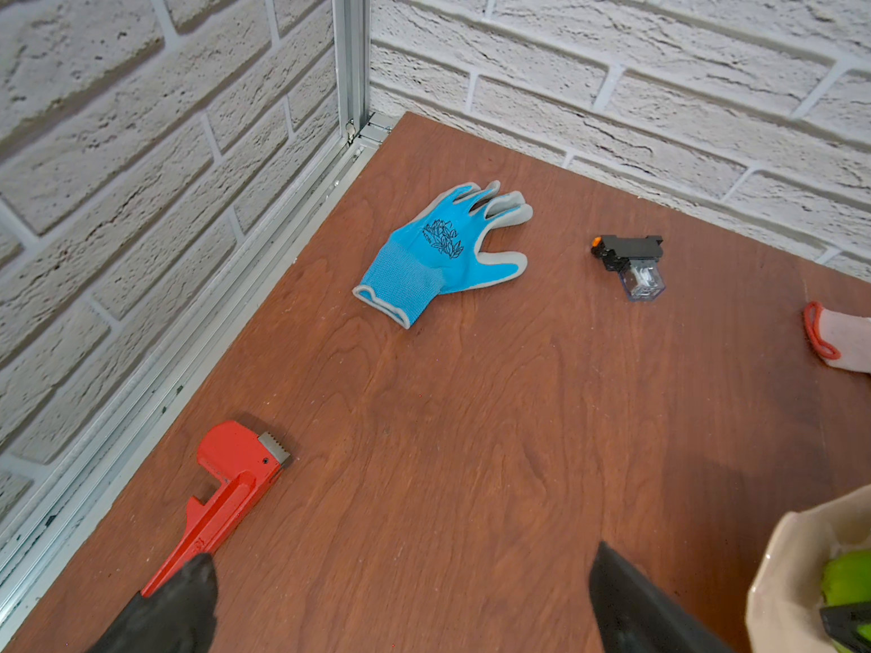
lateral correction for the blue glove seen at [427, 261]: Right
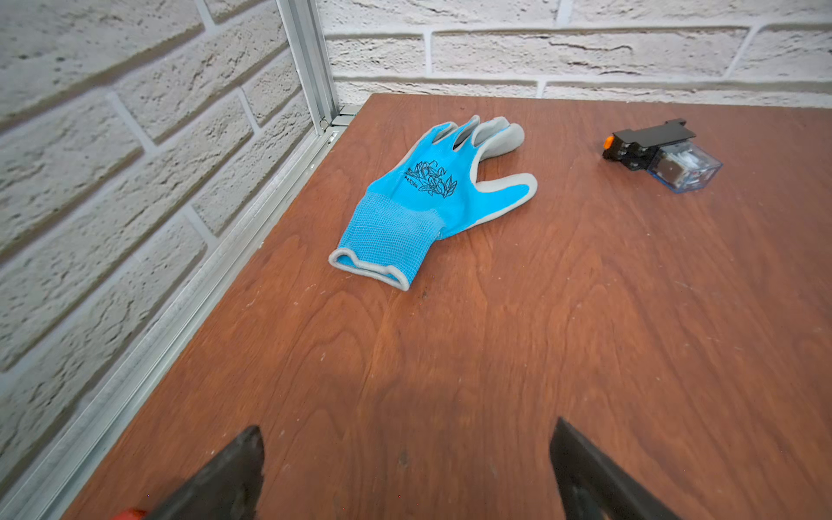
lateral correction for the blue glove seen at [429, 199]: Right
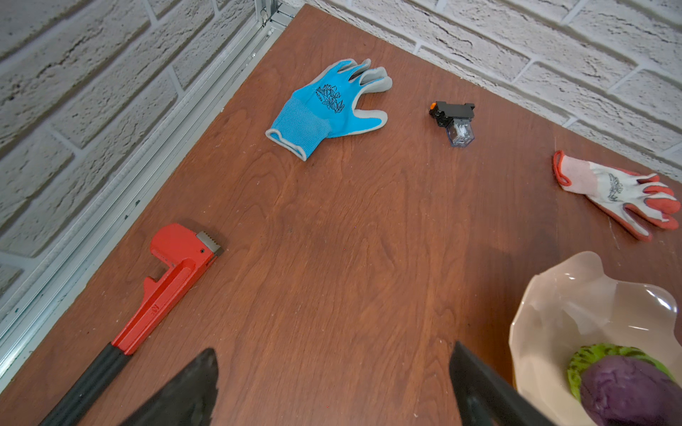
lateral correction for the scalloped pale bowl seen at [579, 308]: Right
